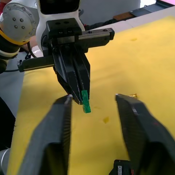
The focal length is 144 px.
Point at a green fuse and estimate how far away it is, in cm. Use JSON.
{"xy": [85, 101], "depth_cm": 11.6}
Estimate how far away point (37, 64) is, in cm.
15.9
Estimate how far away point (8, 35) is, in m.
0.242
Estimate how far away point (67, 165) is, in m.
0.068
